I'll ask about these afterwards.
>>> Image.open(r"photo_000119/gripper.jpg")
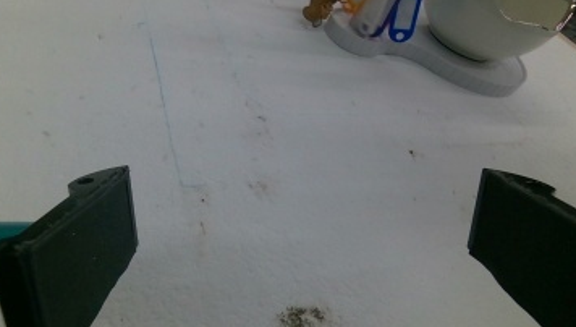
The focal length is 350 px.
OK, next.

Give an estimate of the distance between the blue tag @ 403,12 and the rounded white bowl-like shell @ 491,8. 7.9 centimeters
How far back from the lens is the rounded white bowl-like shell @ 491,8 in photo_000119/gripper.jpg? 31.8 centimeters
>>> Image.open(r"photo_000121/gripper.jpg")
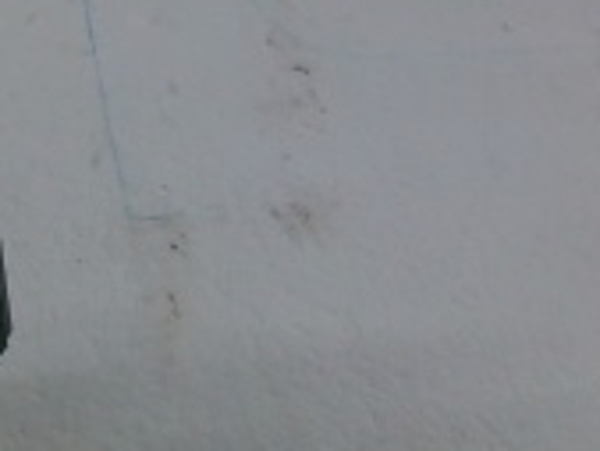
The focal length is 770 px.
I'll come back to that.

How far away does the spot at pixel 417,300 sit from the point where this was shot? 19.7 centimeters
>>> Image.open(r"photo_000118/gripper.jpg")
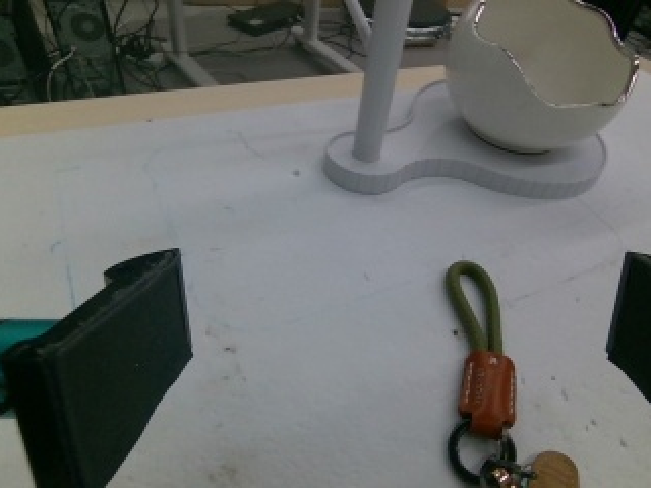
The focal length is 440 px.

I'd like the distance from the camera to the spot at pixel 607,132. 40.7 centimeters
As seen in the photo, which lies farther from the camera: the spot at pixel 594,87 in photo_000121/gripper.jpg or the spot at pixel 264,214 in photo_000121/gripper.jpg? the spot at pixel 594,87 in photo_000121/gripper.jpg
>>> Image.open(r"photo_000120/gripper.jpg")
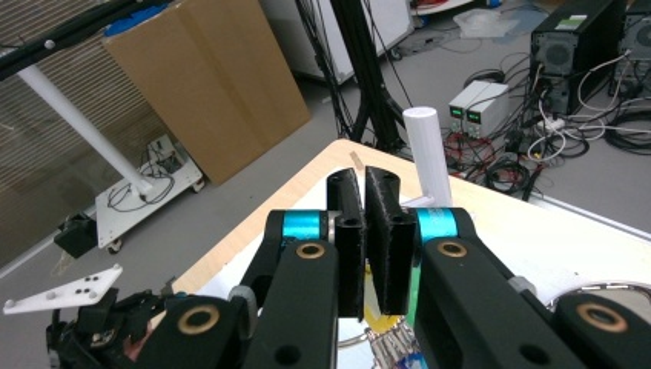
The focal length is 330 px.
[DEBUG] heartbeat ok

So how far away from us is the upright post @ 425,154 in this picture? 20.3 centimeters
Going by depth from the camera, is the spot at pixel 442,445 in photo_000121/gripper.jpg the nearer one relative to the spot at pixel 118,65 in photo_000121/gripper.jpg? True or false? true
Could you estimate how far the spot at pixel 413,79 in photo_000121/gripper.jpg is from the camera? 24.3 centimeters
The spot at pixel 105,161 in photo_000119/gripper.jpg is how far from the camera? 17.2 centimeters
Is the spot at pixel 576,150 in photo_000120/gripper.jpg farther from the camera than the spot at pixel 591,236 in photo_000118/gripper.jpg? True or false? true
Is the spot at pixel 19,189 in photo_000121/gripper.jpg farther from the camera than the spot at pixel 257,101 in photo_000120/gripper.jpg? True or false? false
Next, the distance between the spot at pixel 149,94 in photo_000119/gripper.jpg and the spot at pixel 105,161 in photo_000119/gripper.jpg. 5.6 centimeters
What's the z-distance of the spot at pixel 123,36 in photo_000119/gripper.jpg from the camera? 23.5 centimeters
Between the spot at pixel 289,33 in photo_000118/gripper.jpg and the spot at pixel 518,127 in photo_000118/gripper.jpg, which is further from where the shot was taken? the spot at pixel 289,33 in photo_000118/gripper.jpg
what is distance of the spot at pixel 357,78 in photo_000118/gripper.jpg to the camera 46.8 centimeters
